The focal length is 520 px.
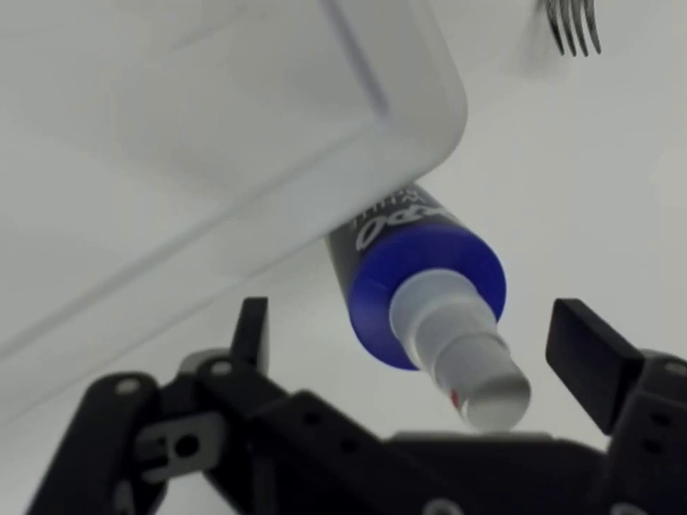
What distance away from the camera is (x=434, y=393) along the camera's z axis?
32.7cm

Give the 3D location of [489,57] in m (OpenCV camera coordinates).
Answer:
(0.074, -0.102, 0.274)

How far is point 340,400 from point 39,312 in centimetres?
19.2

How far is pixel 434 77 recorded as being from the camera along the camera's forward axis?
15.9 cm

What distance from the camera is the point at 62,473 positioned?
0.268ft

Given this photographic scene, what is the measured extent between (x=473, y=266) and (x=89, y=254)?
134mm

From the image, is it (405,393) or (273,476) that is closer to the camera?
(273,476)

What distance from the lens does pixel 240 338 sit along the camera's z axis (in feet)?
0.423

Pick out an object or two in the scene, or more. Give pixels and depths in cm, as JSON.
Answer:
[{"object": "bottle", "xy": [427, 257], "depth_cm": 19.5}]

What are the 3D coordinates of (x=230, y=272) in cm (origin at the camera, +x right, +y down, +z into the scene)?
(-3.7, 0.5, 16.7)

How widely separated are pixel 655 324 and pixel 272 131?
30.7 cm

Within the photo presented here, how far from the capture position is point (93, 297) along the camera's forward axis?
16.6 centimetres

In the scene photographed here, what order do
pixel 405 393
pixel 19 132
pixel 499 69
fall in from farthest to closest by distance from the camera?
pixel 405 393 > pixel 499 69 > pixel 19 132

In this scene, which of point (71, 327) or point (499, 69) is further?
point (499, 69)

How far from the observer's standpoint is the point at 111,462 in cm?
8.4

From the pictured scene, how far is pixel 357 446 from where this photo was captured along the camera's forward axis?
8.5cm

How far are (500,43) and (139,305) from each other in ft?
0.715

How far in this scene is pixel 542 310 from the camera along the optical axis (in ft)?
1.095
